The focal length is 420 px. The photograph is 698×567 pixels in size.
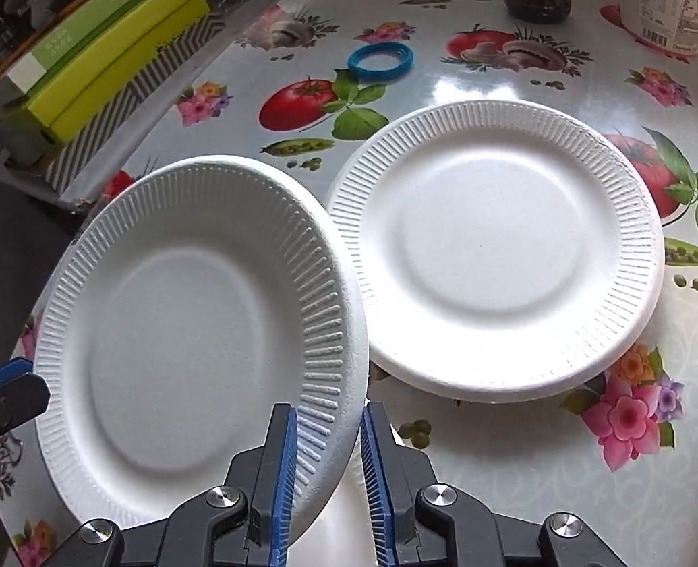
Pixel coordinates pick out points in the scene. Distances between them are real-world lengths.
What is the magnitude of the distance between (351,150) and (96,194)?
28.4 centimetres

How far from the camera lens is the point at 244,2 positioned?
526 mm

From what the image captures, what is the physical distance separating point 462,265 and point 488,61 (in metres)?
0.20

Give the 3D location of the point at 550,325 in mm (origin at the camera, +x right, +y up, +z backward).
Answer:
(89, -17, -167)

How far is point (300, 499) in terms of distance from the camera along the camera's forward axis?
0.11m

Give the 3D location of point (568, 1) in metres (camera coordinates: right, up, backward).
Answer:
(0.208, 0.266, -0.281)

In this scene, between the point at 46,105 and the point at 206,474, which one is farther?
the point at 46,105

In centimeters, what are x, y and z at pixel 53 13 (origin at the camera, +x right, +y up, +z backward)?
(-38.6, 37.8, -36.4)

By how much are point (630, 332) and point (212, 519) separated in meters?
0.17

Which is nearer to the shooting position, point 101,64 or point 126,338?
point 126,338

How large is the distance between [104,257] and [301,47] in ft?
1.01

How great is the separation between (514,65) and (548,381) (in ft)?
0.81

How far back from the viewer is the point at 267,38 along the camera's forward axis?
15.00 inches

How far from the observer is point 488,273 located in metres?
0.19

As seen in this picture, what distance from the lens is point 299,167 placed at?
270 millimetres

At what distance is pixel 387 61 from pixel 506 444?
0.30 meters

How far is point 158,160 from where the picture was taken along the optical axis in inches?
12.93

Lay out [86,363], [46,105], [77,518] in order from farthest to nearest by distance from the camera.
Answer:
[46,105] > [86,363] > [77,518]

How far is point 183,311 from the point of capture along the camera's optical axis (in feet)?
0.52

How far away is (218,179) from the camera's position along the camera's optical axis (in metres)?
0.16

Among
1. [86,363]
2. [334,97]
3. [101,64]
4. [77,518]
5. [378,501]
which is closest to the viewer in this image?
[378,501]

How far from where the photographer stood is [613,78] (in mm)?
244

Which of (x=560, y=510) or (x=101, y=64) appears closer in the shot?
(x=560, y=510)
